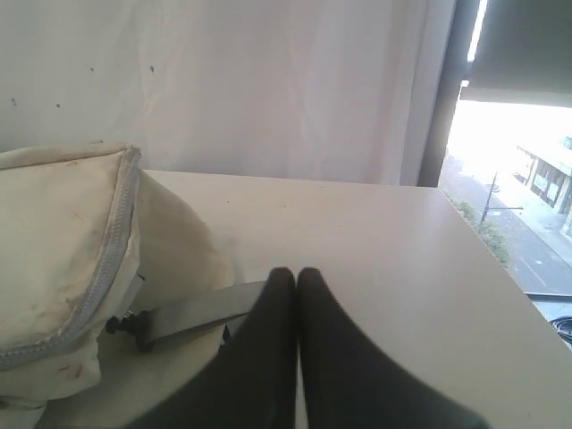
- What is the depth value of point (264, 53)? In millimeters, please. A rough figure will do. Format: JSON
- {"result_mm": 716}
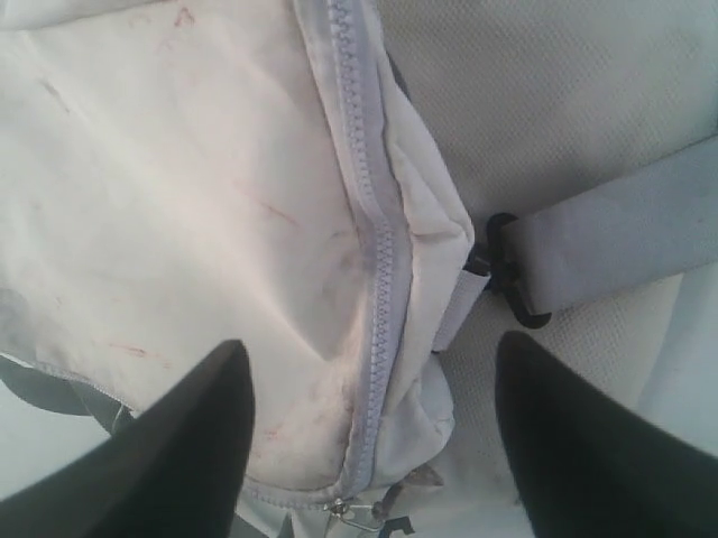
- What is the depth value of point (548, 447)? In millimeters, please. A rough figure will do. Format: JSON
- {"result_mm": 91}
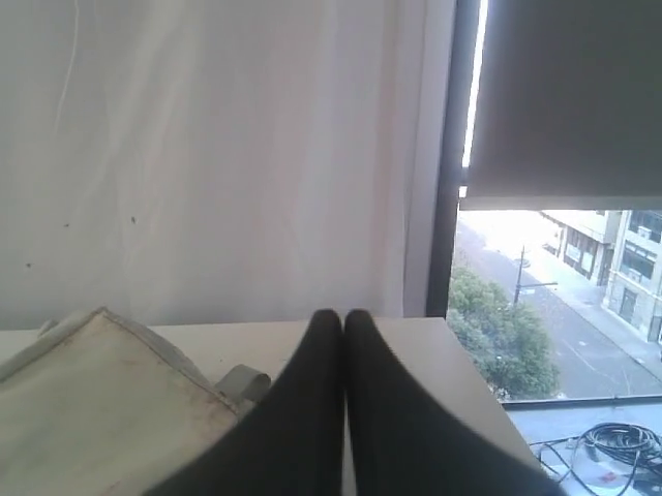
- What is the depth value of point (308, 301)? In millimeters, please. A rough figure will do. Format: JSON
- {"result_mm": 877}
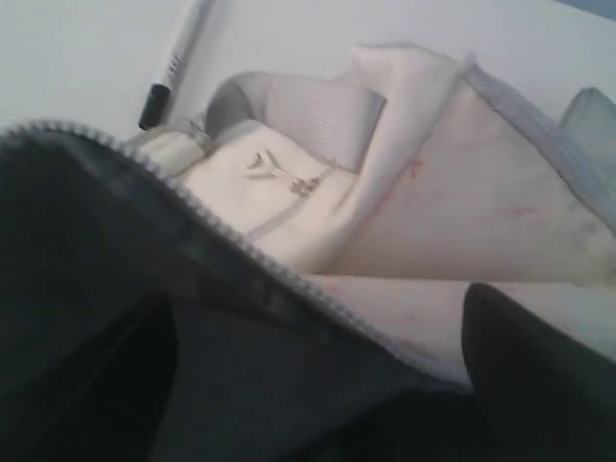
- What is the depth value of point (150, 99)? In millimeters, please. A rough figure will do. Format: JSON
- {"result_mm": 354}
